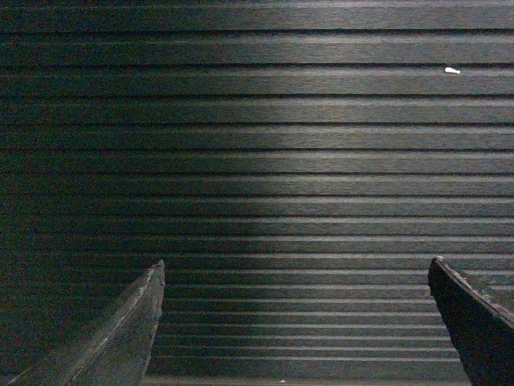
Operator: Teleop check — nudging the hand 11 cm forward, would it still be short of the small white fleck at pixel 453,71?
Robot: Yes.
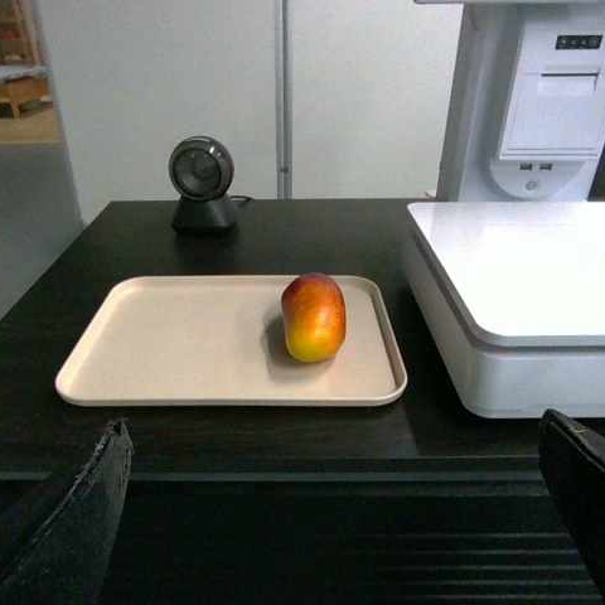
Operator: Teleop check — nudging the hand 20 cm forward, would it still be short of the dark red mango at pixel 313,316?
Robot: Yes.
